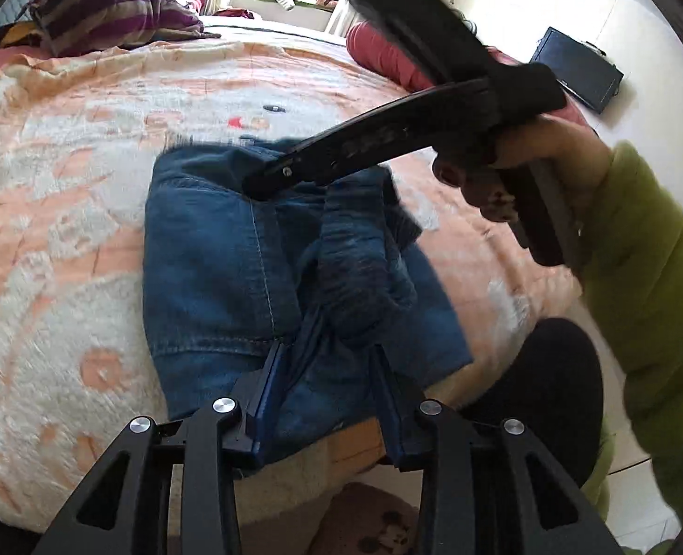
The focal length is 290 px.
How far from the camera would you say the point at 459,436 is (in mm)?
61

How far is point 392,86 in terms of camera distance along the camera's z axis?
2.245 ft

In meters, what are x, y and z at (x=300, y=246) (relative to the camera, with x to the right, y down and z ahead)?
(-0.023, -0.017, 0.155)

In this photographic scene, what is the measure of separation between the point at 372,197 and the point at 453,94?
7.6cm

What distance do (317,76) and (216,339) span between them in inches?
24.79

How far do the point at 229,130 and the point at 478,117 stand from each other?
0.269 meters

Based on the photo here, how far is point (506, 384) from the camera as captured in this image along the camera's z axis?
232 millimetres

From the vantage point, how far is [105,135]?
0.661ft

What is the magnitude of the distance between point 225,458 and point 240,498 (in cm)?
8.5

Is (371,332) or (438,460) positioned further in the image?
(371,332)

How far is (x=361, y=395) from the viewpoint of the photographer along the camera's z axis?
0.128m

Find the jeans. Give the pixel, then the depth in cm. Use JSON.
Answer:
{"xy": [237, 273], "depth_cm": 12.6}

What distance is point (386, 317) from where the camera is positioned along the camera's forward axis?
128mm

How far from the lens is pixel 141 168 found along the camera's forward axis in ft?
0.628

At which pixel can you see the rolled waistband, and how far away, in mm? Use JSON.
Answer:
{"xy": [354, 265], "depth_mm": 131}

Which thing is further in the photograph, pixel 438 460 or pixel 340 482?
pixel 340 482

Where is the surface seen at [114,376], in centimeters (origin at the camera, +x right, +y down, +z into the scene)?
(-11.0, 4.8, 10.0)

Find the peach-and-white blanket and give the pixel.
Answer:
(51, 254)

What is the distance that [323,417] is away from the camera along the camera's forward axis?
112 mm

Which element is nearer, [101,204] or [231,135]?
[101,204]
